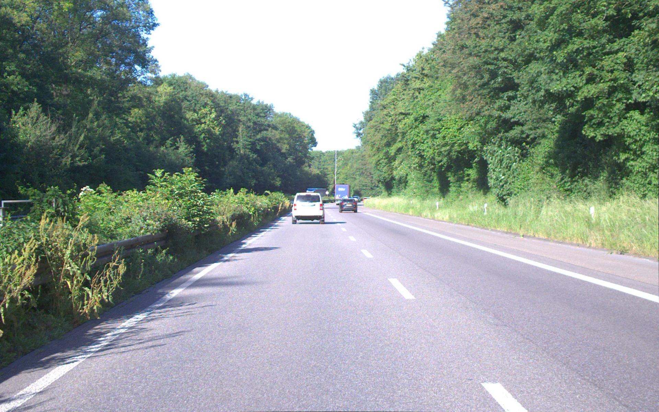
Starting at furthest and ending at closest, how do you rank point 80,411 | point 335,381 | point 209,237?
point 209,237
point 335,381
point 80,411

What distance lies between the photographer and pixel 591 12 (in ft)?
138

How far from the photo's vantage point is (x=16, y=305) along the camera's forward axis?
31.6 ft

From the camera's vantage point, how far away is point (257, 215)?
49958 millimetres

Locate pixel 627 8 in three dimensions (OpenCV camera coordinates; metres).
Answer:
(10.77, -6.92, 42.25)

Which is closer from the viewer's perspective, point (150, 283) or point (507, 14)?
point (150, 283)

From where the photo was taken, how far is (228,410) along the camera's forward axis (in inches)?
338

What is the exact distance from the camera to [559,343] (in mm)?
12754

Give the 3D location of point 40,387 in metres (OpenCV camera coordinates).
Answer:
(-2.36, 1.51, 9.66)

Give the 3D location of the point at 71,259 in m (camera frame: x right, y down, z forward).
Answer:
(-2.96, 0.66, 13.59)

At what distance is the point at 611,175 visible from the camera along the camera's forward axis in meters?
48.9

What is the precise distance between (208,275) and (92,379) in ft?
44.0

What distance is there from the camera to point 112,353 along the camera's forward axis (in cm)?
1173

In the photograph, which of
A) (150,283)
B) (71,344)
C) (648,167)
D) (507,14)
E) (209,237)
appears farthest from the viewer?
(507,14)

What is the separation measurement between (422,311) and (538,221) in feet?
99.8

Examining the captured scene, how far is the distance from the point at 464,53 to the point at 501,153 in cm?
933

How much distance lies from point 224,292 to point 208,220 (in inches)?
389

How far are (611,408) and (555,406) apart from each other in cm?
41

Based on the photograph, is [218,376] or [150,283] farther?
[150,283]

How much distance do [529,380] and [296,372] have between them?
6.83 feet

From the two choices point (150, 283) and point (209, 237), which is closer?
point (150, 283)

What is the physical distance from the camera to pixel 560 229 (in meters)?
40.8

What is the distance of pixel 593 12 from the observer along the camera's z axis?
41.9 meters
